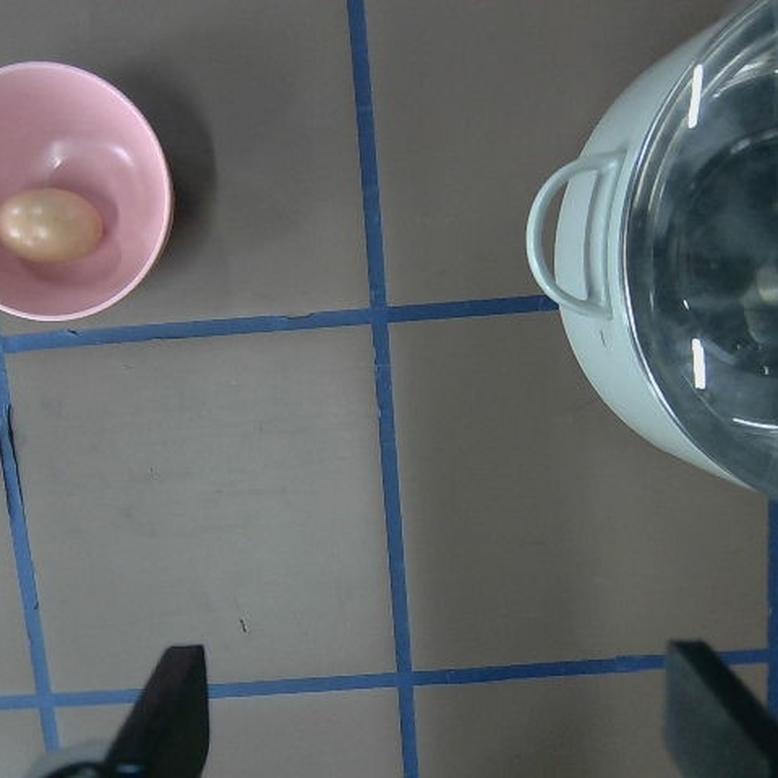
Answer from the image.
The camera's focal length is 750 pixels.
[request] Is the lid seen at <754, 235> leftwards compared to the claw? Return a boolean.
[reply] False
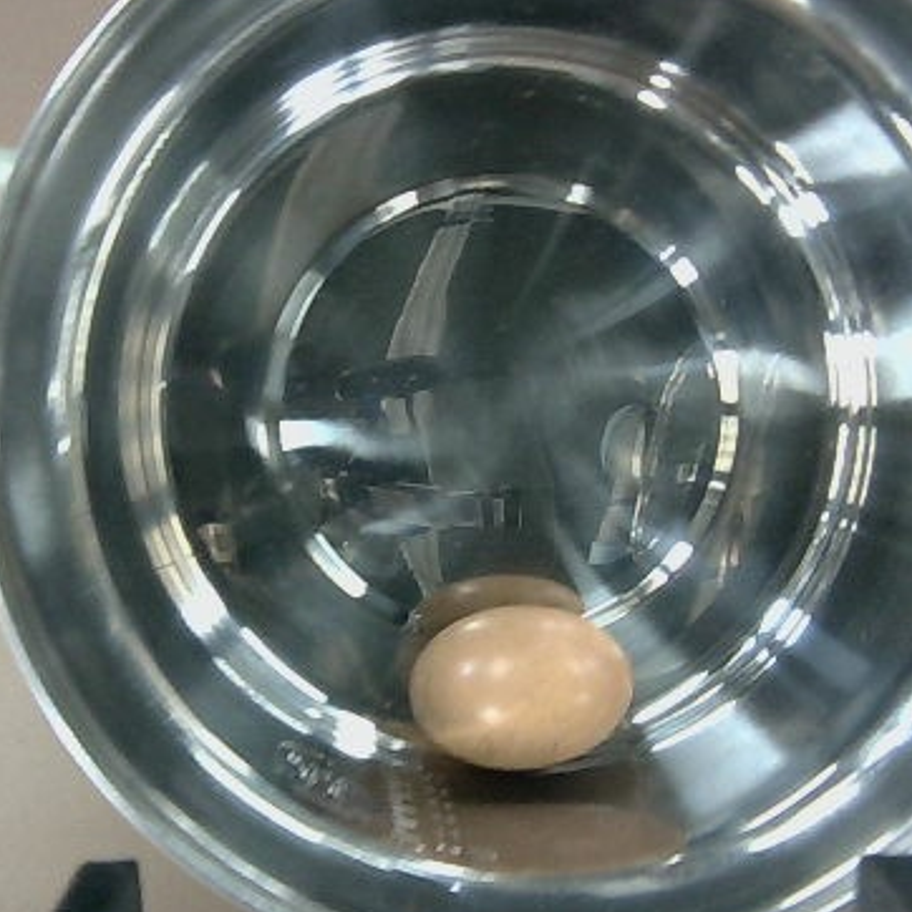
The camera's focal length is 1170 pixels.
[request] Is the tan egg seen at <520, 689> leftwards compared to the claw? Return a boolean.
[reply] False
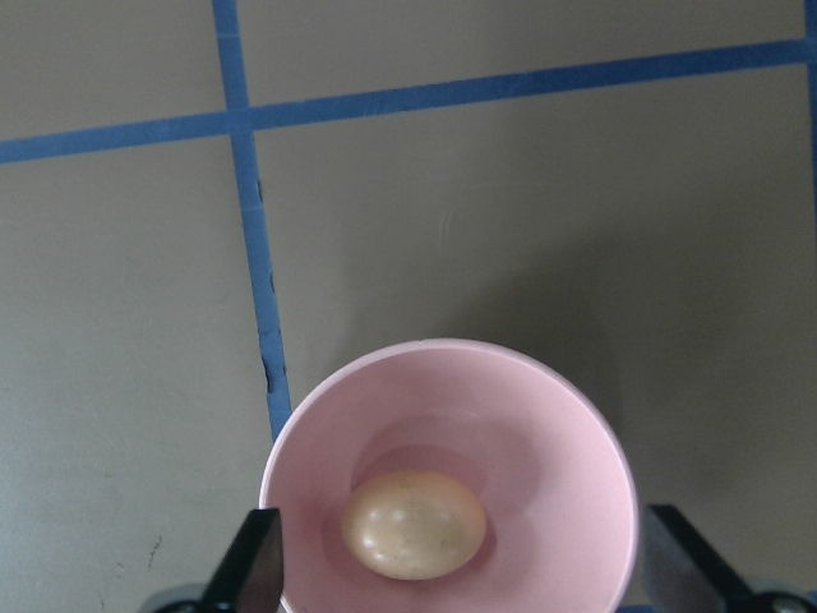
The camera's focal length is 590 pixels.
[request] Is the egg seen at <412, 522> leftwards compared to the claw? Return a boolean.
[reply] True
